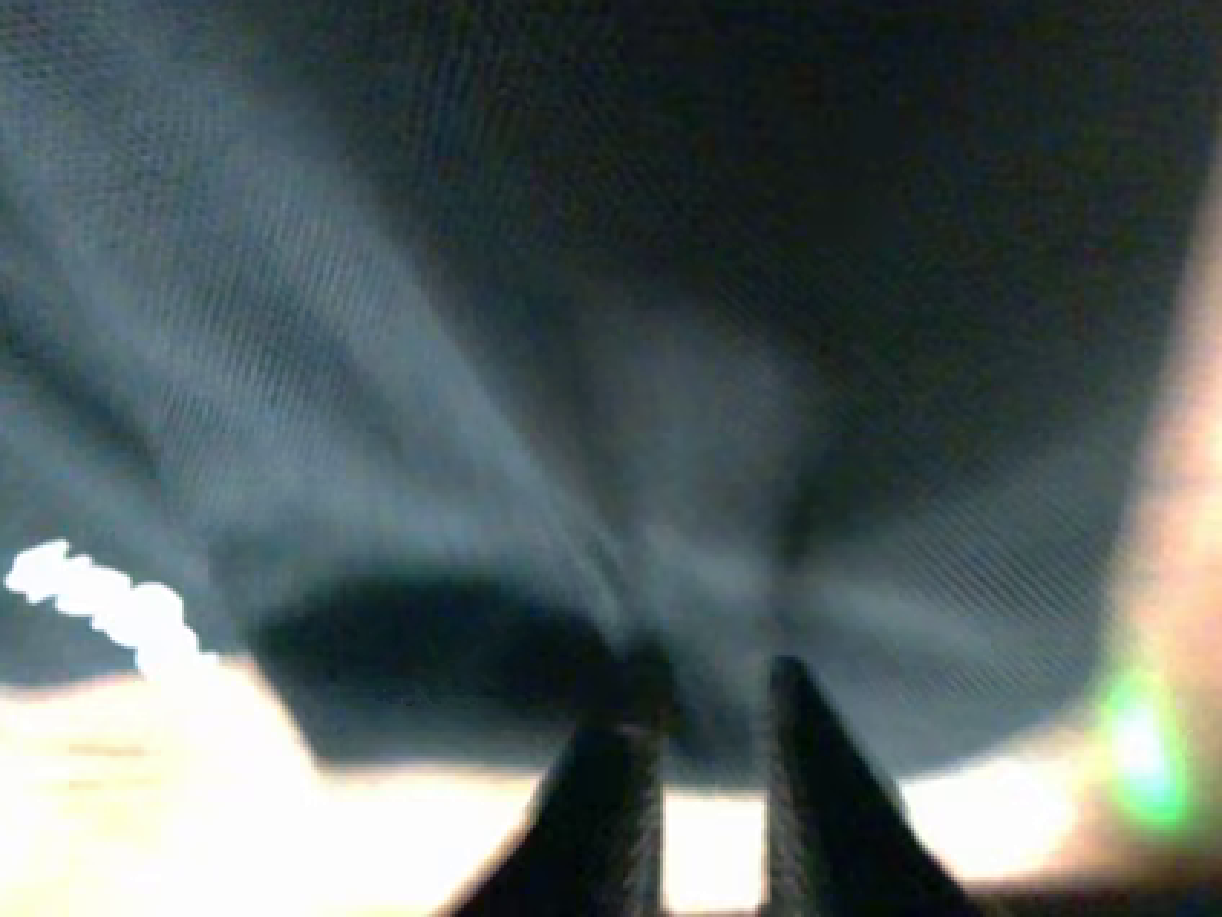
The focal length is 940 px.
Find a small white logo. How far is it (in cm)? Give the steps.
Pixel: (134, 612)
Edges: (30, 551), (210, 665)
Span in the image = sqrt((210 - 30)^2 + (665 - 551)^2) = 213 px
Physical span: about 4.1 cm
Depth = focal length * physical span / span in the image = 940 * 4.1 / 213 = 18.1 cm
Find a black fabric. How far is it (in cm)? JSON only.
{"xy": [494, 263], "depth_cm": 11.8}
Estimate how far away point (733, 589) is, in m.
0.157
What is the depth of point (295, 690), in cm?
19.8
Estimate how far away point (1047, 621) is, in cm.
15.9
